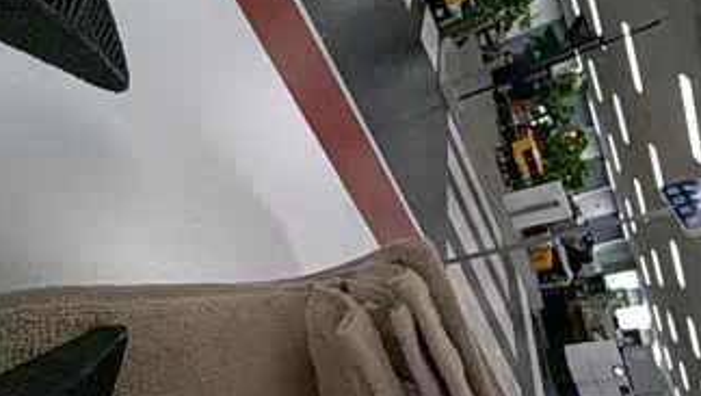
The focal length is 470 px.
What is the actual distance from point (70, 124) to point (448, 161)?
529.5 centimetres

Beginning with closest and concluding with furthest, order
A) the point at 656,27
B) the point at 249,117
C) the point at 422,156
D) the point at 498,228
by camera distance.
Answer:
the point at 249,117 → the point at 422,156 → the point at 656,27 → the point at 498,228

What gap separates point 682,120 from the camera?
5.584m

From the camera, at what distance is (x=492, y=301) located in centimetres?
521.3

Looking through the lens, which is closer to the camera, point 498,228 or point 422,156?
point 422,156

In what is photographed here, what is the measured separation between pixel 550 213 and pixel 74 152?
7842 millimetres

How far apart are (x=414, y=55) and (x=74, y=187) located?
566.9 centimetres

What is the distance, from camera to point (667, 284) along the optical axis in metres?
6.730

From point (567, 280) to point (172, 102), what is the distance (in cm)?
822.5

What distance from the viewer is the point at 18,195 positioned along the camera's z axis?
0.619 feet

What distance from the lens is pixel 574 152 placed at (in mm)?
8399

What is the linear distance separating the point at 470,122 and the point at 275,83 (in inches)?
290.32

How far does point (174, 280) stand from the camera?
0.252m

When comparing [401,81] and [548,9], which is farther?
[548,9]

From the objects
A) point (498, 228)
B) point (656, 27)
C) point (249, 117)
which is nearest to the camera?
point (249, 117)

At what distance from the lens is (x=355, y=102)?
3175 millimetres

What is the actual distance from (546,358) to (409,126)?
472.5 cm

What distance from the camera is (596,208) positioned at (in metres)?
8.217

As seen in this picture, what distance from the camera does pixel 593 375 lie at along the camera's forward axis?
22.674 feet

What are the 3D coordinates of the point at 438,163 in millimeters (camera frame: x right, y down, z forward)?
(883, -351, 4882)

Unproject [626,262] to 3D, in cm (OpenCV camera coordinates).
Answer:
(427.4, 101.7, 757.7)

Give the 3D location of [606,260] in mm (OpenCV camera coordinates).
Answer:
(4013, 993, 7641)
